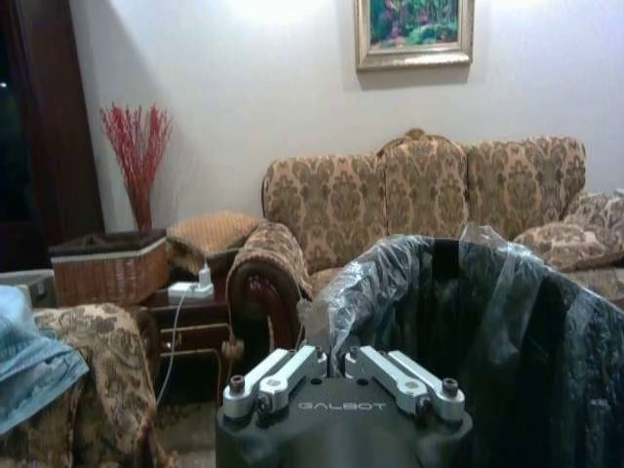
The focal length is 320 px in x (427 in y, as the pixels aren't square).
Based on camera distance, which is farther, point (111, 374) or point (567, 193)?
point (567, 193)

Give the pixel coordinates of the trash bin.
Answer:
(507, 332)

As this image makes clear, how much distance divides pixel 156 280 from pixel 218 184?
0.758 metres

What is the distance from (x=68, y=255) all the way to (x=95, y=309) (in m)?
0.727

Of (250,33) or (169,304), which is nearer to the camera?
(169,304)

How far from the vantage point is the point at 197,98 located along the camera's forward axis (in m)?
2.116

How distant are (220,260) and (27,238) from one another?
3.761ft

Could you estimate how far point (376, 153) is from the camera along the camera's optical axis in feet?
6.831

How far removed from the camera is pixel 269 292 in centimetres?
142.4

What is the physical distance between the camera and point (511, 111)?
2.257m

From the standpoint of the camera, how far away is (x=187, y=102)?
6.939 ft

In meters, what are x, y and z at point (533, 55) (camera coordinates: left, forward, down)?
(-1.534, 2.212, -0.955)

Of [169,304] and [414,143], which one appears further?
[414,143]

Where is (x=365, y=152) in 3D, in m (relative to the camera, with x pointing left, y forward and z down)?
(-0.347, 2.230, -0.443)

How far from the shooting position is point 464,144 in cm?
226.8

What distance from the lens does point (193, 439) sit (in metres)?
1.516

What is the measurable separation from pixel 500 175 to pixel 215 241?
174.9 cm

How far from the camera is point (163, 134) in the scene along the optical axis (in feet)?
6.926
